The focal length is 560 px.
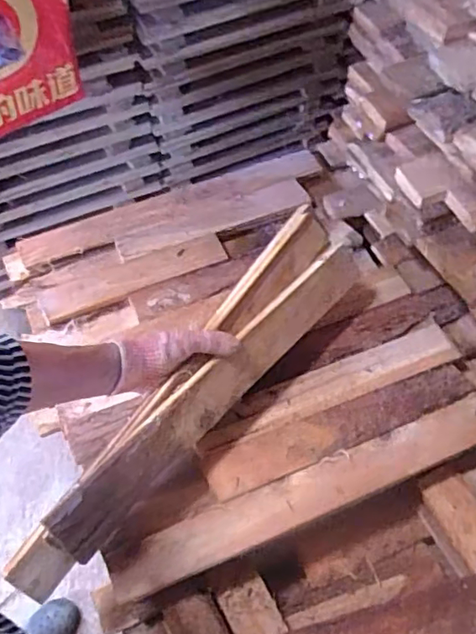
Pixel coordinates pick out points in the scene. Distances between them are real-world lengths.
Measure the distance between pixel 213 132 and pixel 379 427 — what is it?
1022 mm

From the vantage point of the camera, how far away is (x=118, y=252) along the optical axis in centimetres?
82.8

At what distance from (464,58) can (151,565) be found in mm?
626

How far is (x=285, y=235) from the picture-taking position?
2.380 ft

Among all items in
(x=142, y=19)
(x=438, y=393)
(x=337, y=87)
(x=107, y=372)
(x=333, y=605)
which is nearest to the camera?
(x=107, y=372)

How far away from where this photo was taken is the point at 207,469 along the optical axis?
63.8 centimetres

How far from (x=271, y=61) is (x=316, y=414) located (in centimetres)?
99.7

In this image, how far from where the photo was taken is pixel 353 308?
0.769m

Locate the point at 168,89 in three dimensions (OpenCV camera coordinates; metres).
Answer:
(-0.158, -0.511, 1.278)

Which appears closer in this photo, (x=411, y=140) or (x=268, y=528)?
(x=268, y=528)

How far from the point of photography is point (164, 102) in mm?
1308

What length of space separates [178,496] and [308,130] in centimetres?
123.9

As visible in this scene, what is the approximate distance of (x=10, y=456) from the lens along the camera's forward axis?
142.1 centimetres

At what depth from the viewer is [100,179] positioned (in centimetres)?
139.5

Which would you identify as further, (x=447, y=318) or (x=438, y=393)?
(x=447, y=318)

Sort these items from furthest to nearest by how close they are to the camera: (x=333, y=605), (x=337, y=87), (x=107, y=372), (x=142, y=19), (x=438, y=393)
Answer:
(x=337, y=87), (x=142, y=19), (x=438, y=393), (x=333, y=605), (x=107, y=372)

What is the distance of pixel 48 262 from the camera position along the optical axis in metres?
0.819

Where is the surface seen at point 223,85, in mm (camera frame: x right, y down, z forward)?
(-35, -540, 1340)

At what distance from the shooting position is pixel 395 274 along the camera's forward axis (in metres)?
0.806

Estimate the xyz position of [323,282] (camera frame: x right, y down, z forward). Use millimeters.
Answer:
(106, -43, 707)

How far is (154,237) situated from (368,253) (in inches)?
12.64

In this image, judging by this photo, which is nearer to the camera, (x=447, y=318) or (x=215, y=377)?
(x=215, y=377)

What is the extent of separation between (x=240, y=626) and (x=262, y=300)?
37.1 centimetres
